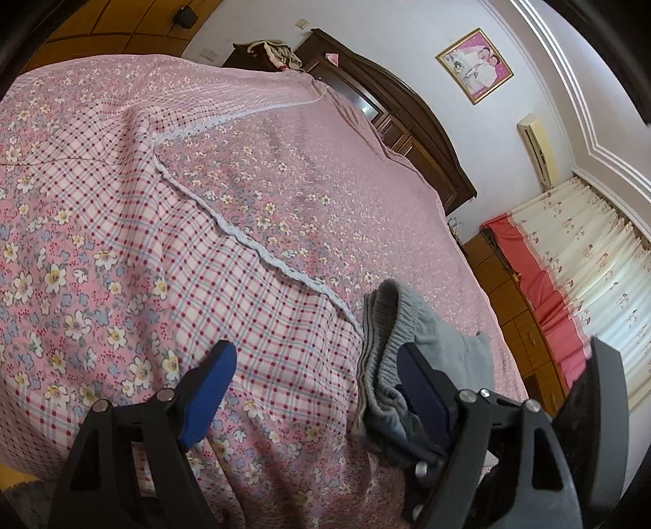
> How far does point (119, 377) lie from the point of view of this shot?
10.6 cm
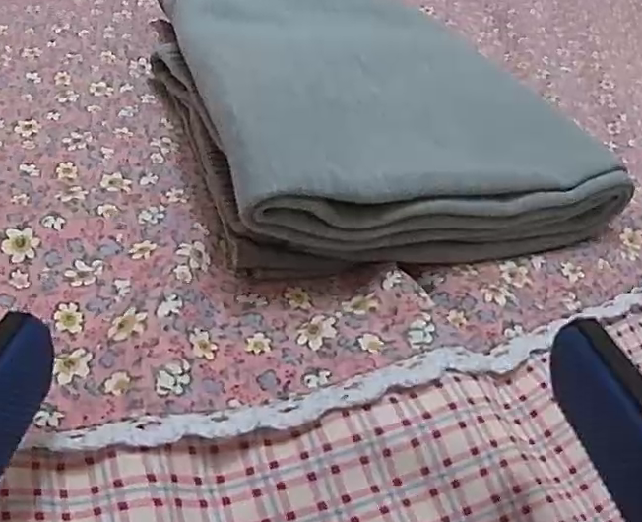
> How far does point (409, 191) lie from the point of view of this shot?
19.8 cm
